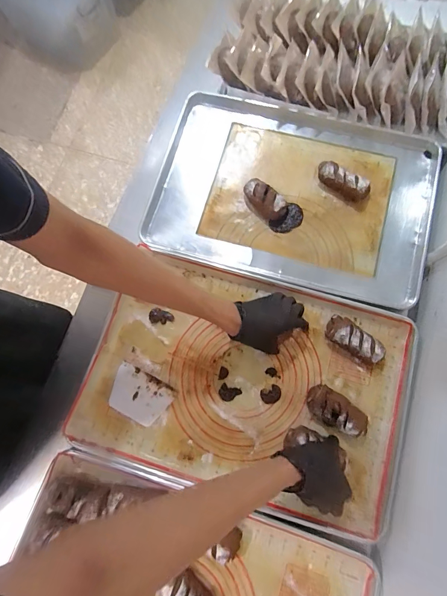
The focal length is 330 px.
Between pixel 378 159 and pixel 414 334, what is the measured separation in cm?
39.9

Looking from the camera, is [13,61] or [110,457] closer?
[110,457]

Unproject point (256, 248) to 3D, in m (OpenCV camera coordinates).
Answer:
(0.072, -0.107, 0.702)

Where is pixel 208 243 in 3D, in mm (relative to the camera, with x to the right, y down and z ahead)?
(-31, -120, 727)

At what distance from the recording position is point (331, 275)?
0.69 metres

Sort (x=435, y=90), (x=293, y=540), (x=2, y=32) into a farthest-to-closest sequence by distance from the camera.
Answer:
(x=2, y=32) > (x=435, y=90) > (x=293, y=540)

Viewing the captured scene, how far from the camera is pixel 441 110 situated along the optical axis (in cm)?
67.4

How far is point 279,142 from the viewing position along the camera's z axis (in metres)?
0.74

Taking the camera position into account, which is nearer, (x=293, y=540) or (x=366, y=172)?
(x=293, y=540)

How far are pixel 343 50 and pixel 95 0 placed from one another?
132.5cm

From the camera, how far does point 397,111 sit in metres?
0.70

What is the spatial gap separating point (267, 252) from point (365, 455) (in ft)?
1.41

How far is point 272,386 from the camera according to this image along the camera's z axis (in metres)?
0.65

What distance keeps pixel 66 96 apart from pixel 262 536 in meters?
2.03

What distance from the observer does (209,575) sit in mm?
597

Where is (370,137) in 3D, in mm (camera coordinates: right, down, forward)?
(336, -368, 719)

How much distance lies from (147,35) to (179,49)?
0.17 meters

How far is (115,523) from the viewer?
0.36m

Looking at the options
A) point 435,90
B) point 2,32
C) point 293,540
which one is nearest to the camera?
point 293,540

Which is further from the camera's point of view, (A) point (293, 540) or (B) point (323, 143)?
(B) point (323, 143)

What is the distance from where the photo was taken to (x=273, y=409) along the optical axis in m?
0.64

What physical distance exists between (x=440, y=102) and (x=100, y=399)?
94.1cm

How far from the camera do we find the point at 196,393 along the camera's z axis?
660 mm
